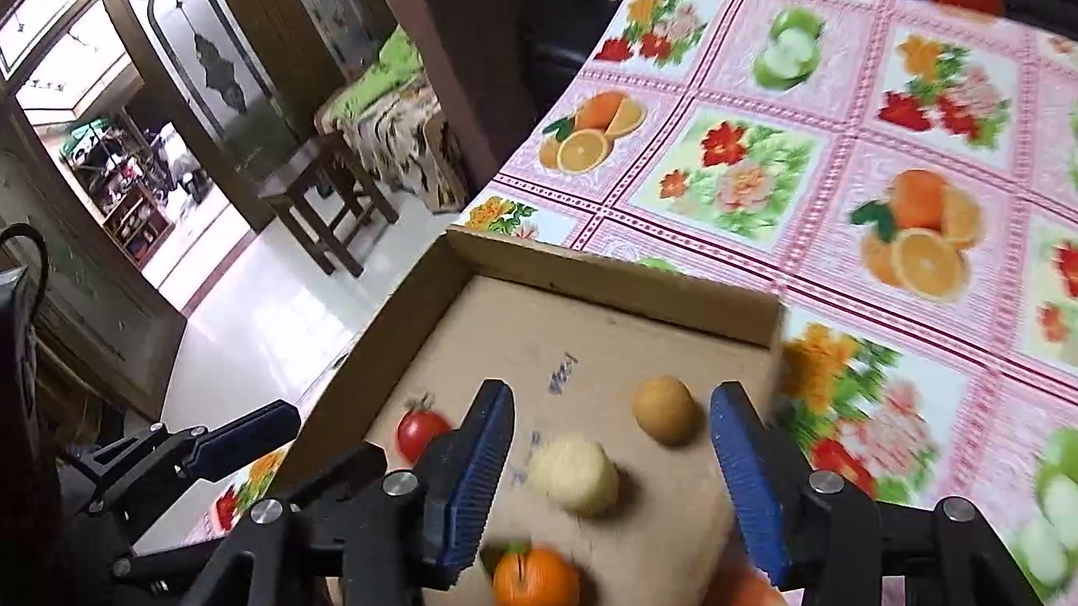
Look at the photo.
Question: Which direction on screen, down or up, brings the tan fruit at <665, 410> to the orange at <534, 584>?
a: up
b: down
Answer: b

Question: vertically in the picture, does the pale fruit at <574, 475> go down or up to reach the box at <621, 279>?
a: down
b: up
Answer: b

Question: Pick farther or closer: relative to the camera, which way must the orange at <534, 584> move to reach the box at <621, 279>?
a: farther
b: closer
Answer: a

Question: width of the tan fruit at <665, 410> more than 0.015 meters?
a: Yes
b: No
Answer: a

